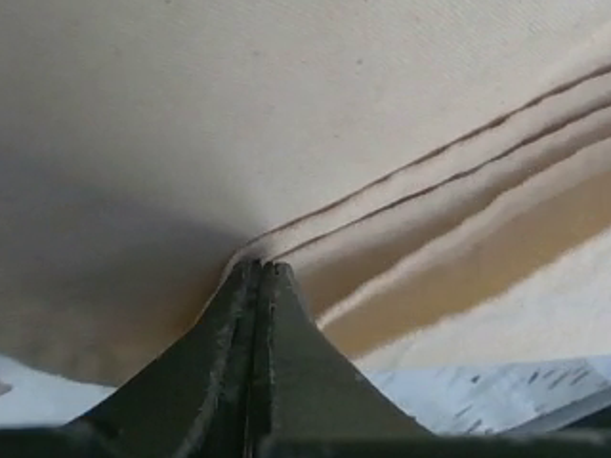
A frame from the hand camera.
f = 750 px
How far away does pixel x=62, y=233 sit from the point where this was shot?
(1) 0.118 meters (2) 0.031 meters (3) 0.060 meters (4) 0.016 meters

(1) 0.118 meters

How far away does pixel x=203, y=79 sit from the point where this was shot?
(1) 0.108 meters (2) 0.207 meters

(1) 0.108 meters

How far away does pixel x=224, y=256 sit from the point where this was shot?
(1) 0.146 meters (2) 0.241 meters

(1) 0.146 meters

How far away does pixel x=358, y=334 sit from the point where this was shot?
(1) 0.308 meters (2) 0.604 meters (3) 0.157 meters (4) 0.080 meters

(3) 0.157 meters

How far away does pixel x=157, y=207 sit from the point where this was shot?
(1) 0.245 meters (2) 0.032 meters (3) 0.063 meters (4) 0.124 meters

(4) 0.124 meters

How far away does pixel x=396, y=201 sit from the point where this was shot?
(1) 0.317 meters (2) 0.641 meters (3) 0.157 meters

(3) 0.157 meters

